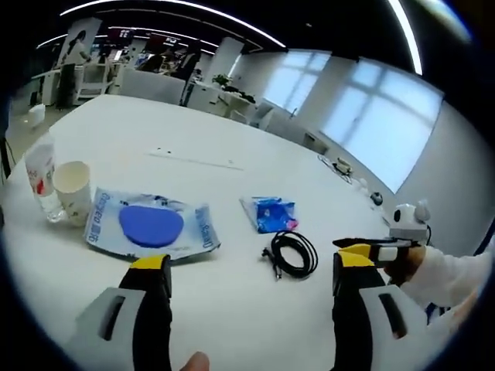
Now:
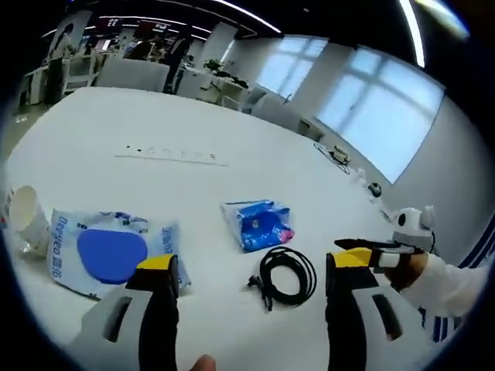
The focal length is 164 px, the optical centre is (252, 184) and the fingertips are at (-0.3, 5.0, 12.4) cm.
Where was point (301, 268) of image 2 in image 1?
[304, 249]
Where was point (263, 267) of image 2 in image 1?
[273, 245]
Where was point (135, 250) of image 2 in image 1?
[173, 223]
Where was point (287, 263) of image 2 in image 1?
[293, 244]
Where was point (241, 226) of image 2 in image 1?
[257, 212]
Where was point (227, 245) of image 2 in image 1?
[245, 226]
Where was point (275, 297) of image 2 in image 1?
[284, 268]
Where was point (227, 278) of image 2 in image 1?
[245, 250]
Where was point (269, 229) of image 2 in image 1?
[278, 218]
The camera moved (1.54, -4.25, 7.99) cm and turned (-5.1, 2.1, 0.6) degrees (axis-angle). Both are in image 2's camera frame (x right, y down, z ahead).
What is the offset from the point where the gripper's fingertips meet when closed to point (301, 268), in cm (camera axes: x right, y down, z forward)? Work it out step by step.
Match in image 1: (304, 249)
Lens distortion: too large to triangulate
Depth by eye ≈ 26.0 cm
Right of the camera ≈ 9.0 cm
Down from the camera ≈ 15.4 cm
Offset = (right, down, depth) - fingertips = (9.0, 15.4, 26.0) - (-0.3, 5.0, 12.4) = (9.3, 10.4, 13.6) cm
Between the fingers? no
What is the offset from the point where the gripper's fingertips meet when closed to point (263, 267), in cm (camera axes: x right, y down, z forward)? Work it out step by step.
Match in image 1: (273, 245)
Lens distortion: too large to triangulate
Depth by eye ≈ 23.0 cm
Right of the camera ≈ 1.8 cm
Down from the camera ≈ 12.9 cm
Offset = (right, down, depth) - fingertips = (1.8, 12.9, 23.0) - (-0.3, 5.0, 12.4) = (2.1, 7.9, 10.6) cm
Between the fingers? no
